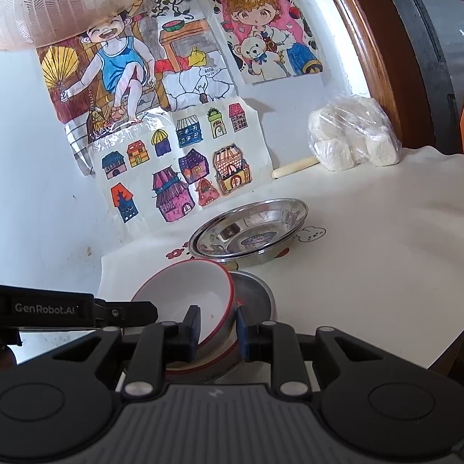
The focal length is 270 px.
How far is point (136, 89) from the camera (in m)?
0.452
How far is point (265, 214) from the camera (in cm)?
39.8
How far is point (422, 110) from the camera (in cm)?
52.9
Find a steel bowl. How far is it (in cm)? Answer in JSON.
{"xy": [252, 234], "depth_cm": 38.3}
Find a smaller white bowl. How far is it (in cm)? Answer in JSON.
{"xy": [202, 282], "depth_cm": 18.1}
